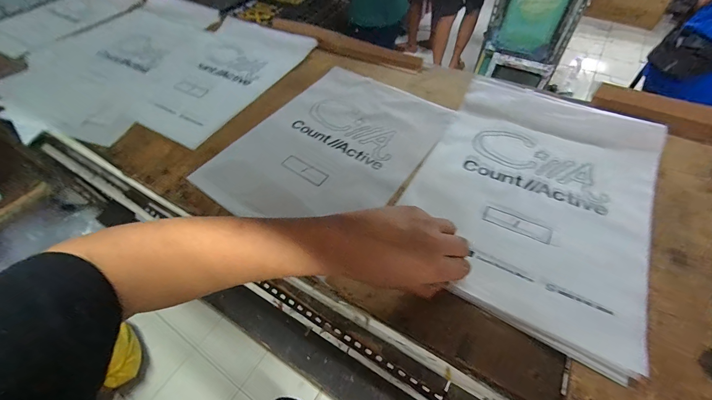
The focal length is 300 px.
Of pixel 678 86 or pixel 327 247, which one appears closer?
pixel 327 247

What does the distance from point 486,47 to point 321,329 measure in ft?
7.626

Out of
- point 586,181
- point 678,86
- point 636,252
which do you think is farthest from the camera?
point 678,86

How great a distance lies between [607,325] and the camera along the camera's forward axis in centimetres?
29.3

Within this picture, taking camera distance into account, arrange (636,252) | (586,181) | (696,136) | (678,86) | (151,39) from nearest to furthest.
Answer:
(636,252) < (586,181) < (696,136) < (151,39) < (678,86)

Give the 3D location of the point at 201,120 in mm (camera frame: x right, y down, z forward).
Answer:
(-282, -147, 552)

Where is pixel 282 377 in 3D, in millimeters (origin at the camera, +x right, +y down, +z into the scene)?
(-329, 799, 1355)

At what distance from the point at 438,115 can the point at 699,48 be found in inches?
53.01

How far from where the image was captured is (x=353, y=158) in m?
0.455

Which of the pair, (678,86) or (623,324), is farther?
(678,86)

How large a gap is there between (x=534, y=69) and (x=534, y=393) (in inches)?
90.70

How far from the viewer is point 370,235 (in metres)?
0.275

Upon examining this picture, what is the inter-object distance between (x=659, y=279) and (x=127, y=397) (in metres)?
1.884

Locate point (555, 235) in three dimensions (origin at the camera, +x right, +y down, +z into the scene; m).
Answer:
(0.238, 0.042, 0.358)

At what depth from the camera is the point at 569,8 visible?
1820 millimetres

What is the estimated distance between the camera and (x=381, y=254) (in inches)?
10.77

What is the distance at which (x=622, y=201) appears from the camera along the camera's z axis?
37.8 centimetres

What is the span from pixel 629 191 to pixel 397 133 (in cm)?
31.4

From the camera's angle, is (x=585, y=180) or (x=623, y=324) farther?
(x=585, y=180)

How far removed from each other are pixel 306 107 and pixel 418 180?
244mm

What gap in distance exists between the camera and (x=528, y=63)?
2029 mm

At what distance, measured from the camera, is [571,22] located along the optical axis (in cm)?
184.4

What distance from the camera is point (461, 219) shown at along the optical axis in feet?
1.257
